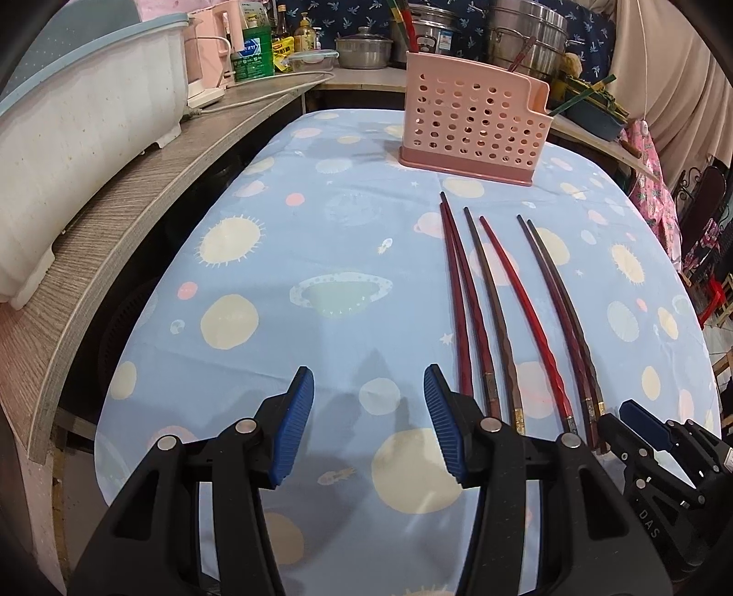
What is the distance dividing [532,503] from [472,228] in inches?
9.16

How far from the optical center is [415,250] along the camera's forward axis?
231 mm

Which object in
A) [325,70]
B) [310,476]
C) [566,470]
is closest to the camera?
[566,470]

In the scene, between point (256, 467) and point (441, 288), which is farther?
point (441, 288)

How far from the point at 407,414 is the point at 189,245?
0.811ft

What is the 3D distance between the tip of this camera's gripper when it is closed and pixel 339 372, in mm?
45

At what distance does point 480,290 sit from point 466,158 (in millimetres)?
190

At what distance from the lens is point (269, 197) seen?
0.277 m

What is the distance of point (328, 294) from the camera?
0.670 ft

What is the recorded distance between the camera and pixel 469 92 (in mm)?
230

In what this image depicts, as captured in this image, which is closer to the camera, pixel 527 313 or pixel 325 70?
pixel 527 313

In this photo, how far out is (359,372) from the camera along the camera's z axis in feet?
0.558

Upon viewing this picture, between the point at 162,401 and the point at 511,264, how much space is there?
299mm

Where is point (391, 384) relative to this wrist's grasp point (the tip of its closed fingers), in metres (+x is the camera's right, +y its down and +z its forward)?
(0.015, 0.018, 0.035)

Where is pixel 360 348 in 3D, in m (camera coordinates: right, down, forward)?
(-0.005, 0.033, 0.180)

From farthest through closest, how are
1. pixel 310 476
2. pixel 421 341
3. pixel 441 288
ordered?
pixel 441 288 > pixel 421 341 > pixel 310 476

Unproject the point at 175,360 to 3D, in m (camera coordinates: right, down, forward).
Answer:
(-0.140, 0.046, 0.168)

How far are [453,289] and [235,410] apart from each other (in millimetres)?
175

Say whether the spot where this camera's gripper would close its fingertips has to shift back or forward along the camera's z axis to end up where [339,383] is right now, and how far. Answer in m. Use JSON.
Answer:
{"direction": "forward", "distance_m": 0.035}

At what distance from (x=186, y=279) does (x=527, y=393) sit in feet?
0.924

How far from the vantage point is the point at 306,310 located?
7.72 inches

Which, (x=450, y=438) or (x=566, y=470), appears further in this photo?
(x=450, y=438)

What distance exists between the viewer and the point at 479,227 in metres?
0.252

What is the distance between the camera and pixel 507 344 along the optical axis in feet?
0.583

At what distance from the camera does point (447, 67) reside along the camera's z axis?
0.692ft

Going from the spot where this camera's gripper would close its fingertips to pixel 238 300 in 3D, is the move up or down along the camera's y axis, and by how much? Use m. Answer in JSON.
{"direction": "up", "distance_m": 0.033}

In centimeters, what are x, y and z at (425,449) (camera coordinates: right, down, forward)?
(3.3, 8.7, 14.2)
